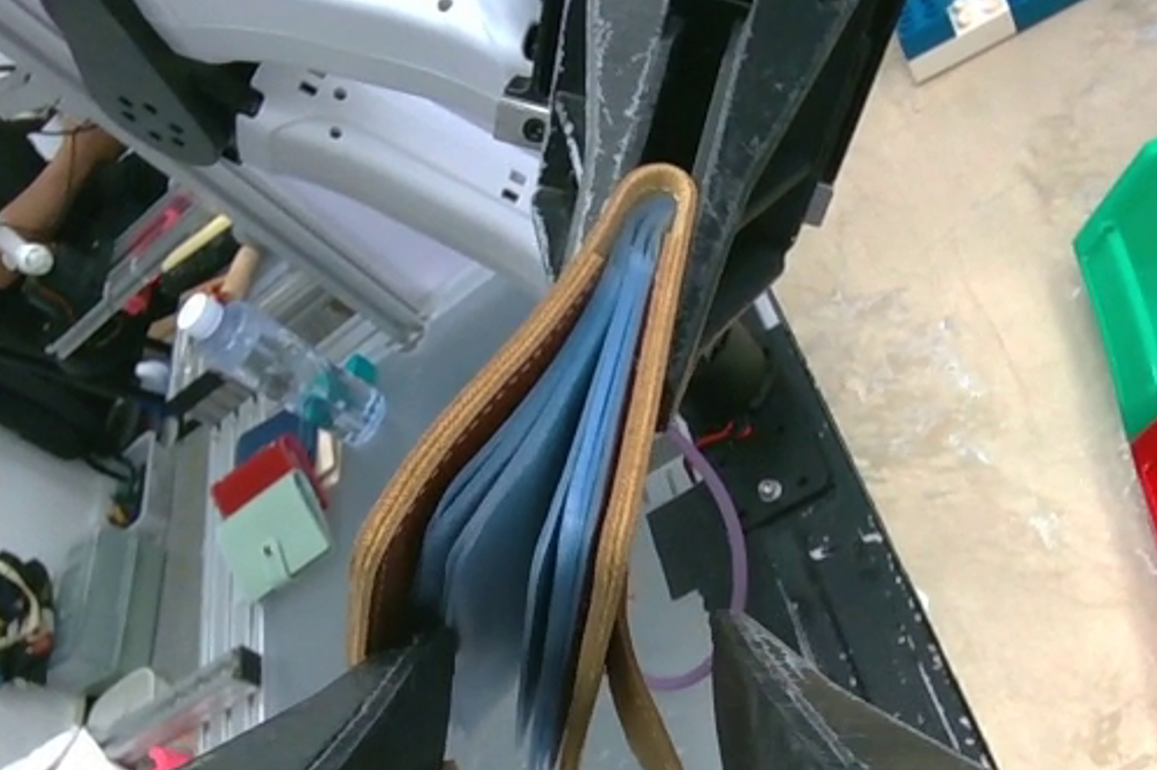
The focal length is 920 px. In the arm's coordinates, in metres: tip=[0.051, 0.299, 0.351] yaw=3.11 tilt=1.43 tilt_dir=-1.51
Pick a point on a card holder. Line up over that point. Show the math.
Card holder: at (498, 535)
Going straight down, the gripper lands at: (576, 631)
Gap right in the image ≈ 0.013 m (measured in the arm's xy plane; from this camera angle, the point appears left of the landing spot)
Gap up in the image ≈ -0.003 m
Image right, in the arm's axes = (cos(yaw), sin(yaw)) = (cos(3.11), sin(3.11)) = (-1.000, 0.032)
Image up, in the arm's axes = (-sin(yaw), cos(yaw)) = (-0.032, -1.000)
Move = gap right · image right + gap up · image up = 0.013 · (-1.000, 0.032) + (-0.003) · (-0.032, -1.000) = (-0.013, 0.003) m
Target = tip + move = (0.051, 0.299) + (-0.013, 0.003) = (0.038, 0.302) m
Distance to move = √((-0.013)² + 0.003²) = 0.013 m
Lined up before the move (within 0.02 m)? 0.013 < 0.02, so yes
